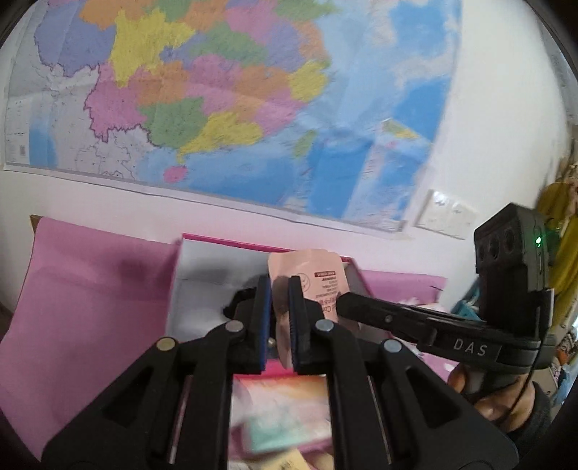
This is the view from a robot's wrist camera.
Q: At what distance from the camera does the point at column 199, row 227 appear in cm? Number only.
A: 33.3
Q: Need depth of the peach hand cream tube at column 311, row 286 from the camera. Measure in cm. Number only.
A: 13.0
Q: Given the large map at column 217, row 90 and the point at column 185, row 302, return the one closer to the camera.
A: large map at column 217, row 90
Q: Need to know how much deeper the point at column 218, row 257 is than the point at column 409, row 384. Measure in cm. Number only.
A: 26.8
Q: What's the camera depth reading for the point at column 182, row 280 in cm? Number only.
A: 32.4
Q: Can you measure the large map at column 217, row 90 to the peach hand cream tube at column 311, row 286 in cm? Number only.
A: 25.3
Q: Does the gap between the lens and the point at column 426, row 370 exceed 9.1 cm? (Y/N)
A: N.
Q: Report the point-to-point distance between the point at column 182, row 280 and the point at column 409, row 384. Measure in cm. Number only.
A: 34.1
